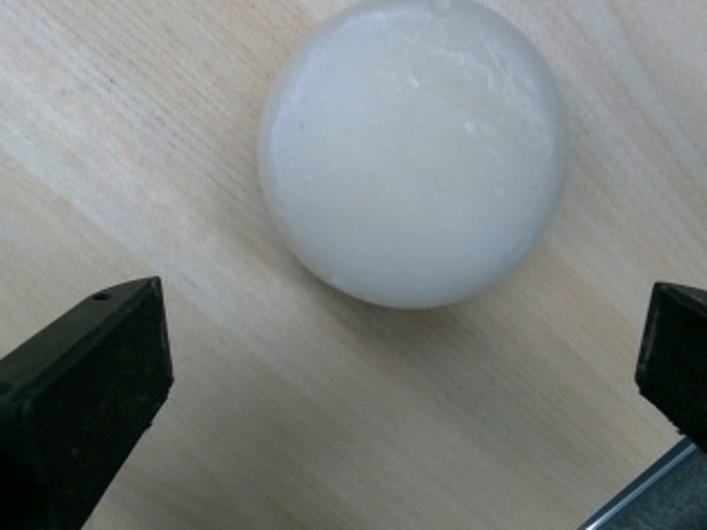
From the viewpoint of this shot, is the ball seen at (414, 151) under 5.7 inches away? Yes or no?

Yes.

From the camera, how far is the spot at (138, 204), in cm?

13.5 centimeters.

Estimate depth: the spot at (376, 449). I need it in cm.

15.4 centimeters.

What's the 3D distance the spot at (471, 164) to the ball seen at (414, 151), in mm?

12 millimeters.

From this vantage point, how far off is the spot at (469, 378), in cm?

14.7 centimeters.

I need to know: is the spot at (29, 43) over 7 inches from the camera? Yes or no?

No.

